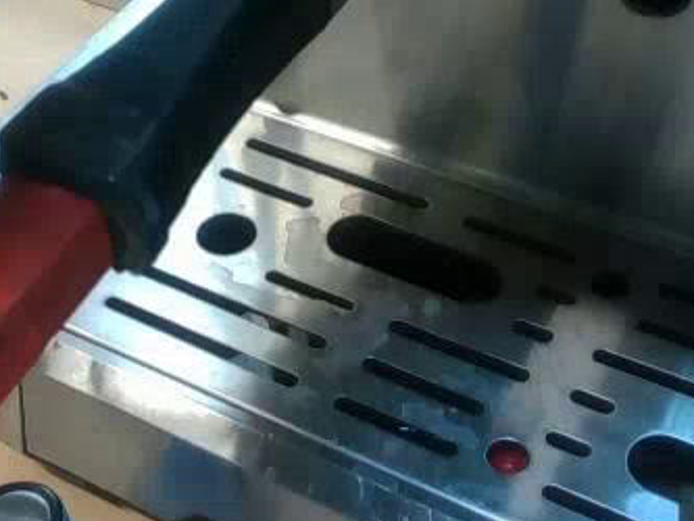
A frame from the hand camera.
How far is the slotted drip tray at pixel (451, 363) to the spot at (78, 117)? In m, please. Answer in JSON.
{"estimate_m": 0.169}
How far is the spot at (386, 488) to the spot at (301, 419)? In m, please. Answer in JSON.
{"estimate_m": 0.031}
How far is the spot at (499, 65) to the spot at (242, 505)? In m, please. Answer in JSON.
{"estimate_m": 0.145}
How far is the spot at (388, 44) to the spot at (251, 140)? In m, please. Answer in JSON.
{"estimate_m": 0.060}
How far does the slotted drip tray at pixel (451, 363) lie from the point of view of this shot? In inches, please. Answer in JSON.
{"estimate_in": 13.9}
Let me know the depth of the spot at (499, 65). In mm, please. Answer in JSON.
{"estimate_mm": 372}
